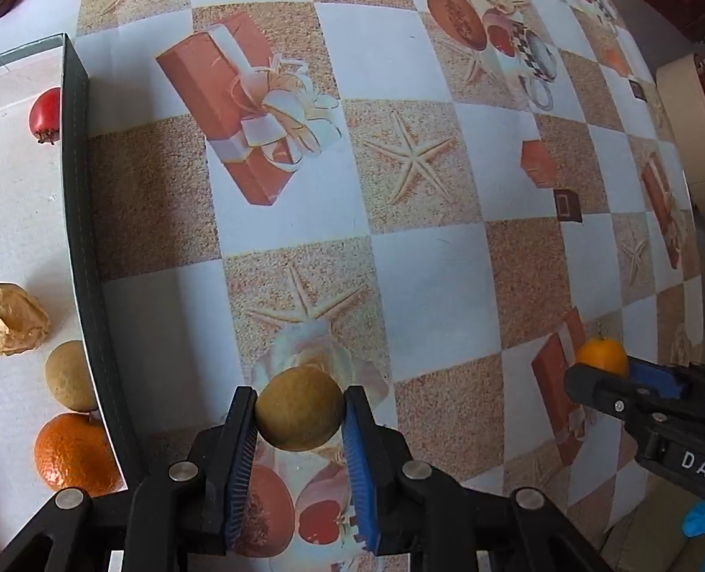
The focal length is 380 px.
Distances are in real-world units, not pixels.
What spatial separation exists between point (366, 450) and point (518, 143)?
19.2 centimetres

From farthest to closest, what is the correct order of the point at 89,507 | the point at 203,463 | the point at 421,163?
the point at 421,163 > the point at 203,463 > the point at 89,507

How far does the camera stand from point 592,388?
0.156 meters

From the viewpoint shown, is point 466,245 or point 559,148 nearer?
point 466,245

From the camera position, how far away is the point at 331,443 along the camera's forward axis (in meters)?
0.157

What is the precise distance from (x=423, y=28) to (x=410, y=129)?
0.075 metres

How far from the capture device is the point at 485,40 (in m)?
0.199

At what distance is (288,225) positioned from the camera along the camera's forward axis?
15.5cm

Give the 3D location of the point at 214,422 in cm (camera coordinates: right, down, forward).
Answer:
(-5.6, 5.6, 14.3)

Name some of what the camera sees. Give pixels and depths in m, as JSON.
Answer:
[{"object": "round tan-brown fruit", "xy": [300, 408], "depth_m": 0.102}, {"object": "tan fruit", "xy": [68, 376], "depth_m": 0.105}, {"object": "papery husk fruit", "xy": [13, 319], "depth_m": 0.097}, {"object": "patterned tablecloth", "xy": [431, 226], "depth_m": 0.177}]

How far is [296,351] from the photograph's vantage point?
0.154 meters

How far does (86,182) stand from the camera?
12.3 centimetres

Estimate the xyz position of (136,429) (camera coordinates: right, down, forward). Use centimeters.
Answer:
(-8.9, 6.0, 13.3)

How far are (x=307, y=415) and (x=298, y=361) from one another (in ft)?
0.176

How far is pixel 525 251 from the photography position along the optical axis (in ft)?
0.642

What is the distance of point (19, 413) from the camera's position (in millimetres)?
111

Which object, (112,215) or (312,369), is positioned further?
(112,215)

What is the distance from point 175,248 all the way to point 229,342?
0.145ft
